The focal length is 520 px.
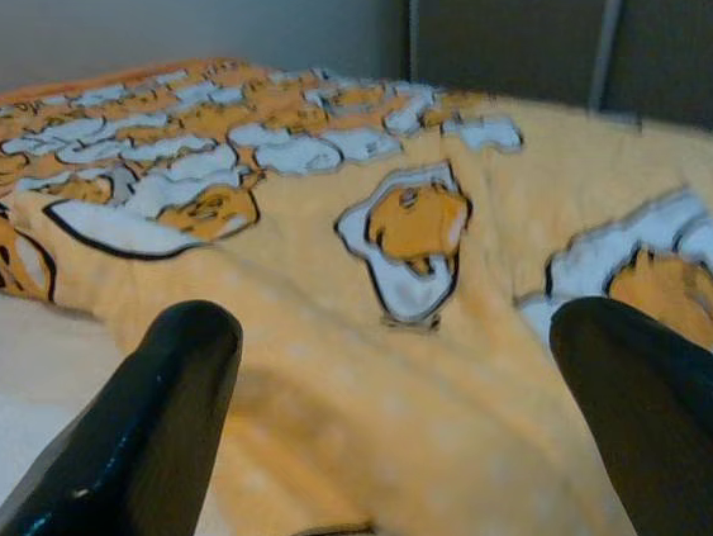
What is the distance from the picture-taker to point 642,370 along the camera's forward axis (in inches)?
2.97

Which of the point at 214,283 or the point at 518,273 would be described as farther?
the point at 518,273

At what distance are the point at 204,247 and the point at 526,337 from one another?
21.0 centimetres

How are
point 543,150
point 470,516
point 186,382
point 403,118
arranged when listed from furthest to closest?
point 403,118 > point 543,150 > point 470,516 > point 186,382

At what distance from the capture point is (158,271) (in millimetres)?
308

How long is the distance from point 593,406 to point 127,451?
0.077 meters

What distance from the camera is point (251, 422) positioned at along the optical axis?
0.849 feet

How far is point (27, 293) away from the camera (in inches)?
16.13

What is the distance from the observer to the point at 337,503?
9.45 inches

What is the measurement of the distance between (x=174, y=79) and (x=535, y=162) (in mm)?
901

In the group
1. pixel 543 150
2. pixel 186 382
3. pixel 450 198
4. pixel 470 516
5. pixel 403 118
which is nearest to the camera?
pixel 186 382

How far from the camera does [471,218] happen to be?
47.4 cm

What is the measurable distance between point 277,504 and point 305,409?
0.163ft

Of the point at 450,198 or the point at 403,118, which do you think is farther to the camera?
the point at 403,118

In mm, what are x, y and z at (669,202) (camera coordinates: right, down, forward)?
(303, -64, 493)

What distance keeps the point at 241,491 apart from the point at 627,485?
0.215m

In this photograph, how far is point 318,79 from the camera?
3.430 feet

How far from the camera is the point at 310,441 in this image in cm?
24.4

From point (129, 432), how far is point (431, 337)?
288 mm

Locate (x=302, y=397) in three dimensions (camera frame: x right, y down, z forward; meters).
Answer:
(-0.026, 0.063, 0.247)

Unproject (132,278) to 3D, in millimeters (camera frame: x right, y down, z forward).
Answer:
(-137, 6, 315)

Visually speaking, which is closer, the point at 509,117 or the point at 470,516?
the point at 470,516

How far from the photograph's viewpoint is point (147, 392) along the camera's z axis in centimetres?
6.9
